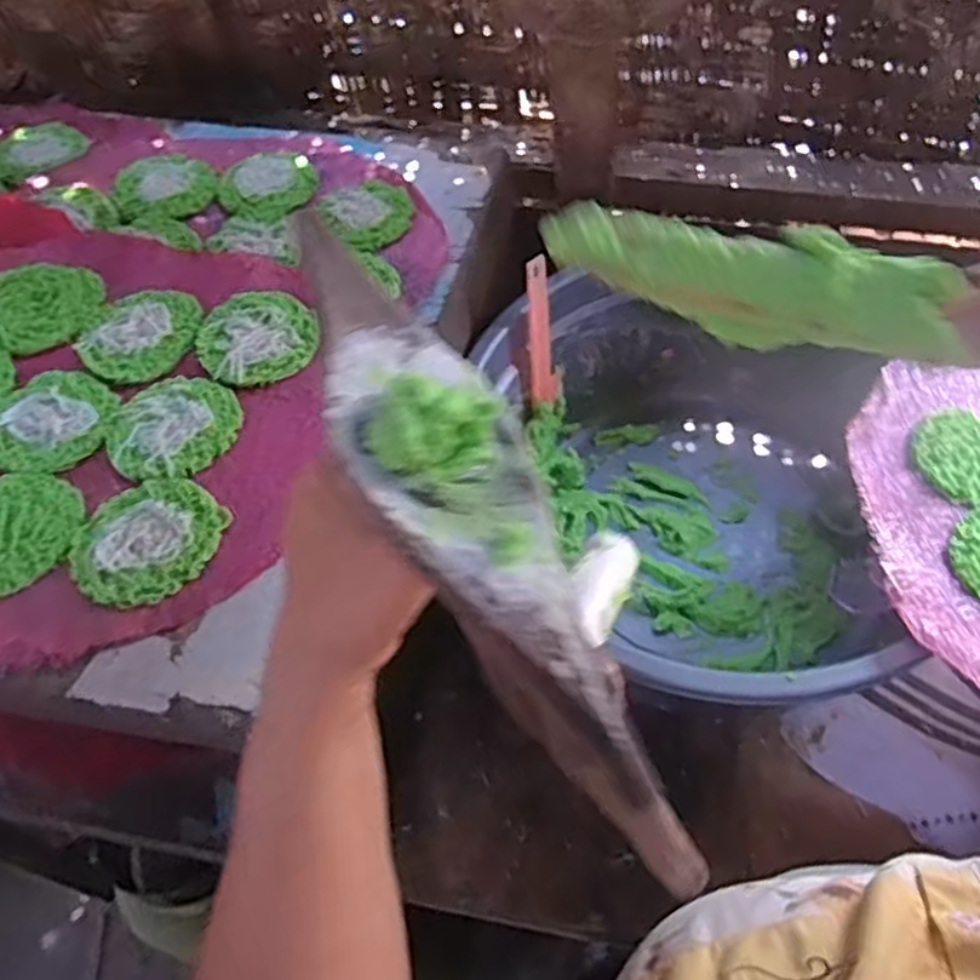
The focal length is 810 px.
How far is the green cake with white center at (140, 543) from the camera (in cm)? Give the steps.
Opposite edges: (79, 591), (216, 498)
Real span across the view ≈ 9.5 cm
Apparent span = √((216 − 79)² + (591 − 498)²) = 166 px
Depth = focal length × real span ÷ apparent span = 810 × 9.5 ÷ 166 = 46.4 cm
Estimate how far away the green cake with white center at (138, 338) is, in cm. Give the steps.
Opposite edges: (72, 346), (194, 346)
Real span across the view ≈ 8.5 cm
Apparent span = 194 − 72 = 122 px
Depth = focal length × real span ÷ apparent span = 810 × 8.5 ÷ 122 = 56.4 cm
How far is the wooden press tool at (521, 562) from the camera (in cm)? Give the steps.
Opposite edges: (308, 277), (710, 876)
Real span across the view ≈ 24.0 cm
Apparent span = √((710 − 308)² + (876 − 277)²) = 721 px
Depth = focal length × real span ÷ apparent span = 810 × 24.0 ÷ 721 = 27.0 cm
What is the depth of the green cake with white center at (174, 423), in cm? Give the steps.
Opposite edges: (109, 429), (242, 429)
Real span across the view ≈ 8.5 cm
Apparent span = 242 − 109 = 133 px
Depth = focal length × real span ÷ apparent span = 810 × 8.5 ÷ 133 = 51.8 cm
